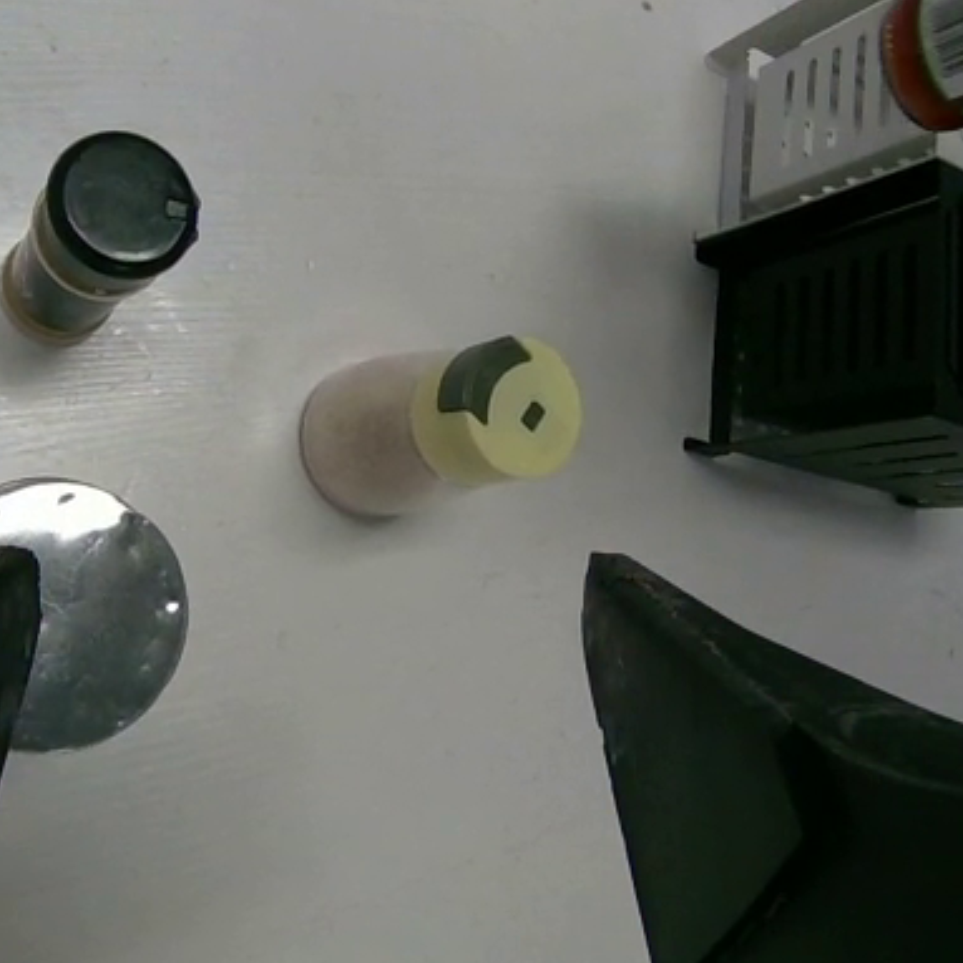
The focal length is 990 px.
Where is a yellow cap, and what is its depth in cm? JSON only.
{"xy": [496, 416], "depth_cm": 31.2}
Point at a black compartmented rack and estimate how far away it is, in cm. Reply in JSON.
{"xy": [921, 328], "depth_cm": 39.2}
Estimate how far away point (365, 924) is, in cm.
39.2
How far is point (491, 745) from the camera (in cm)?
42.5
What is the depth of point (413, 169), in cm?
43.4
